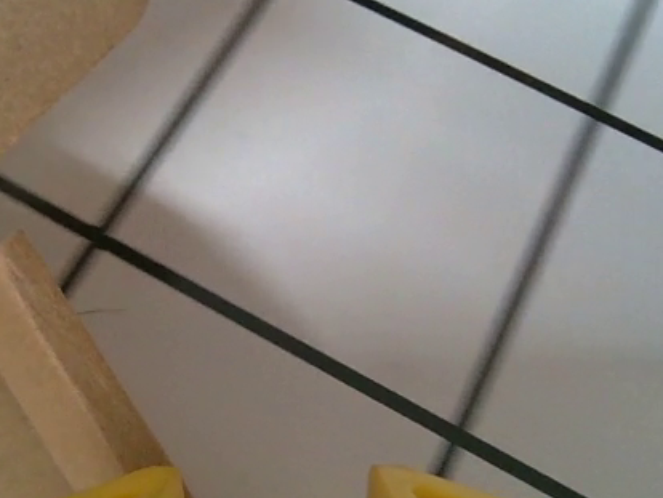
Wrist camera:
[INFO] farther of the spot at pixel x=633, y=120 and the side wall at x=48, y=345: the spot at pixel x=633, y=120
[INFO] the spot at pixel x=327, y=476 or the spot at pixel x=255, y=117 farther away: the spot at pixel x=255, y=117
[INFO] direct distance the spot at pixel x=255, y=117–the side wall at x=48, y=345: 0.094 m
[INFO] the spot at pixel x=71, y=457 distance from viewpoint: 0.116 m
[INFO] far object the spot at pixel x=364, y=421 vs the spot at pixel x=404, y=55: the spot at pixel x=404, y=55
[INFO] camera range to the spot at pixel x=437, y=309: 0.161 m
